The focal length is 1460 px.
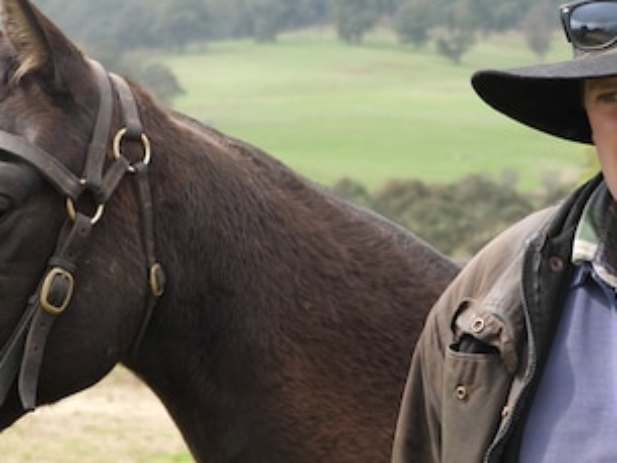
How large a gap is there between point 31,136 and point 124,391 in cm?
1438

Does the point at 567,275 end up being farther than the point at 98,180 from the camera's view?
No

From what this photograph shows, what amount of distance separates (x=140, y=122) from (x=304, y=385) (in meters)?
0.65

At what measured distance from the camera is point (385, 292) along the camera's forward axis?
3.21 meters

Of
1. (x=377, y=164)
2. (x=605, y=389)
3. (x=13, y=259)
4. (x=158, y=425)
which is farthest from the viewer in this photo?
(x=377, y=164)

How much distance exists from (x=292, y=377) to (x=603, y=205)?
0.97 meters

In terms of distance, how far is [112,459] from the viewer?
508 inches

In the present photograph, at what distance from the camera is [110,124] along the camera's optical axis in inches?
117

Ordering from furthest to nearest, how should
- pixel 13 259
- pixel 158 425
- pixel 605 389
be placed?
1. pixel 158 425
2. pixel 13 259
3. pixel 605 389

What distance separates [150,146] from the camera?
3053 millimetres

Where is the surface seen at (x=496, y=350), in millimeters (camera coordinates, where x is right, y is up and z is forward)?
(290, -184, 2231)

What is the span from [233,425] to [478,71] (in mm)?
1042

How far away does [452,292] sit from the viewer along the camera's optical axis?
2.41 meters

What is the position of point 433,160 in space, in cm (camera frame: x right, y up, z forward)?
(603, 338, 7023)

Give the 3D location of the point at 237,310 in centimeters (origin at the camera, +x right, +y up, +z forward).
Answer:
(-15, -17, 306)

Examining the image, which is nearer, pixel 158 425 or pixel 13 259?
pixel 13 259

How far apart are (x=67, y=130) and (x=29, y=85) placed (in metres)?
0.13

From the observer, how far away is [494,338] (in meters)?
2.21

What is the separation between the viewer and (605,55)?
85.8 inches

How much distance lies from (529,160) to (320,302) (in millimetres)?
65448

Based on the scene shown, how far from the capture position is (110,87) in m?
3.03

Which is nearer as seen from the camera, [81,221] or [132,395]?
[81,221]

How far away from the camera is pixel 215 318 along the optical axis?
3062mm
